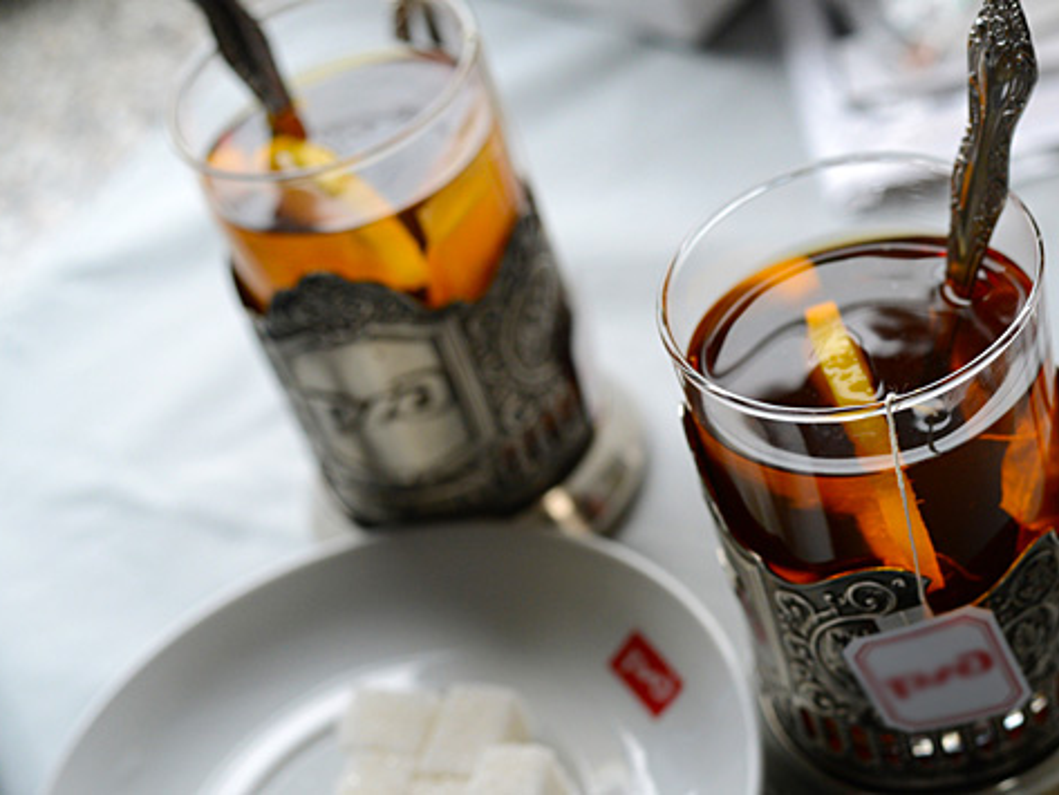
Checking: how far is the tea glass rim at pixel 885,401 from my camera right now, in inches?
15.6 in.
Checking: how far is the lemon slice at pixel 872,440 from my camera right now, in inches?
16.0 in.
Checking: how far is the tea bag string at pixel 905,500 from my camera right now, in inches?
16.2 in.
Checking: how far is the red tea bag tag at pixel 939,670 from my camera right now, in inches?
17.2 in.
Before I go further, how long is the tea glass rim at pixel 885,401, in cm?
6.5 cm.
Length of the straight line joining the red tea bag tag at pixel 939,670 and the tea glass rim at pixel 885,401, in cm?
6.5 cm.
